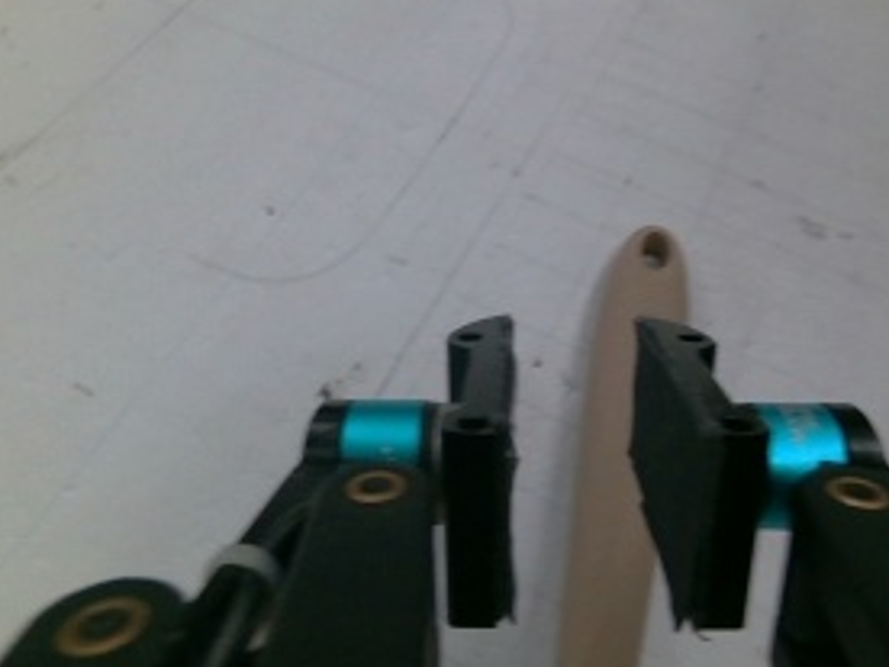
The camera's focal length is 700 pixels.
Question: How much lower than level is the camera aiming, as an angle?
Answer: 61°

